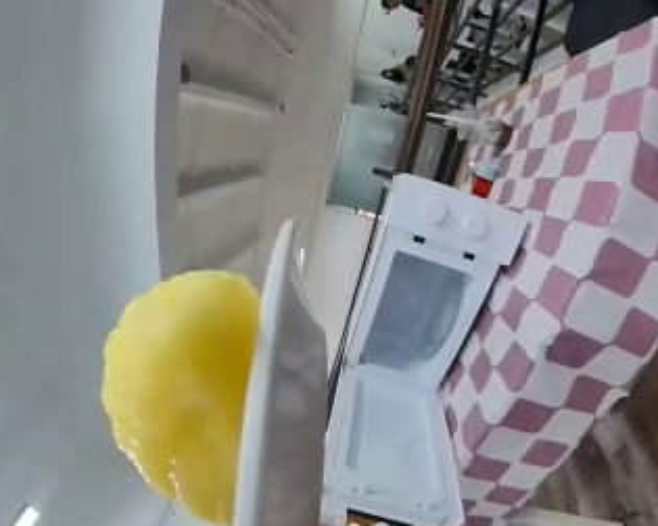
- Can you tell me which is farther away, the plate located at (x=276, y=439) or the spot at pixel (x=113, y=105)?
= spot at pixel (x=113, y=105)
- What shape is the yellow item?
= Rounded, lumpy
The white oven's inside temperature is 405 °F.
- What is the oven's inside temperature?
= The oven's inside temperature is 405 °F.
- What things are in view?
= Yellow lump, white dish-like object, open oven, checkered tablecloth, cabinets
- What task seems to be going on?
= Possibly moving food near an open oven
